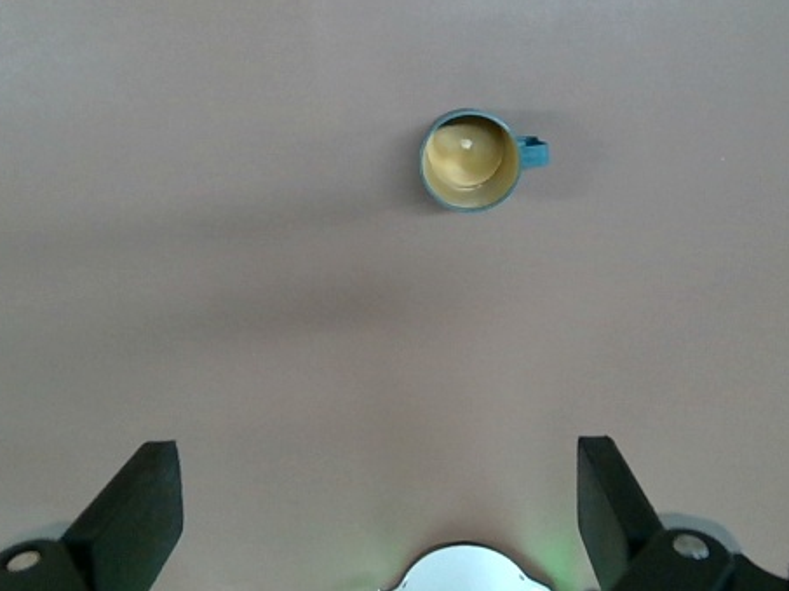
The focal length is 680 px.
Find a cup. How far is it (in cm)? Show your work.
Location: (472, 157)
Endpoints: (425, 136), (514, 185)
Size in the image = √((514 - 425)² + (185 - 136)²) = 102 px
Real size ≈ 9.3 cm
Depth = focal length · real size / size in the image = 680 · 9.3 / 102 = 62.0 cm
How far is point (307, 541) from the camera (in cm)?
72.4
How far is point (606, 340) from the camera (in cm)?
66.8
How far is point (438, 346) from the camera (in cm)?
67.5
